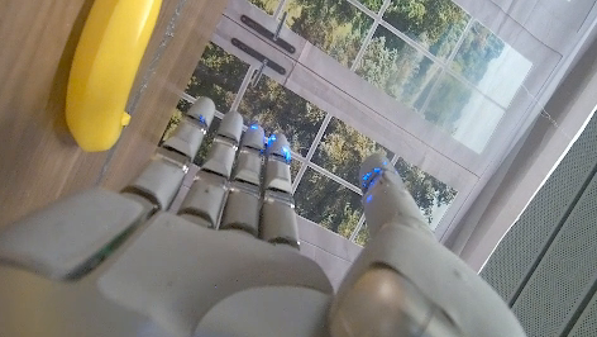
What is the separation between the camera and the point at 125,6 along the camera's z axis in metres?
0.161

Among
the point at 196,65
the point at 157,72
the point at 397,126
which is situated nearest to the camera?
the point at 157,72

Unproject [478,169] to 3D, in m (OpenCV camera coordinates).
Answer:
(0.451, 0.001, 0.740)

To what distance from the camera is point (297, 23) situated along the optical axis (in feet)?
1.916

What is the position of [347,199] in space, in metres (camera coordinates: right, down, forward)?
(0.115, 0.069, 0.691)

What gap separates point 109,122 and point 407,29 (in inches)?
24.68

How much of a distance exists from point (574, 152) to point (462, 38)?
3.465ft

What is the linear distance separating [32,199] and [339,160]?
1.803ft

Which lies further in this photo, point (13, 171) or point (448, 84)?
point (448, 84)

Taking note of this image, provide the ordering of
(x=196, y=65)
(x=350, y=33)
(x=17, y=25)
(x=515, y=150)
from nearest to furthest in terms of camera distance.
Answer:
(x=17, y=25) → (x=196, y=65) → (x=350, y=33) → (x=515, y=150)

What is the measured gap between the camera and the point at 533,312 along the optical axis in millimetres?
1185

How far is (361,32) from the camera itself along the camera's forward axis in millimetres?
614

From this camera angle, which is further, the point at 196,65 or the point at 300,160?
the point at 300,160

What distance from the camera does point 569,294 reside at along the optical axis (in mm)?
1126

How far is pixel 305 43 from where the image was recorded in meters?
0.595

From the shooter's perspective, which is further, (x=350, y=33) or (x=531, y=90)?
(x=531, y=90)

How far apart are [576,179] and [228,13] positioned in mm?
1512

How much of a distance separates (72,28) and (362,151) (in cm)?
58.7

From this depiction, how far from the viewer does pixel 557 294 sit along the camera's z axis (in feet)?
3.779

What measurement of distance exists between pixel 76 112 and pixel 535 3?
0.902m

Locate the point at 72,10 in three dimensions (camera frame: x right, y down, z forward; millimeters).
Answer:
(-128, -82, 152)

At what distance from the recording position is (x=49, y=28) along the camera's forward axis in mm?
142

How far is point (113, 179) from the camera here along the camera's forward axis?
1.253ft
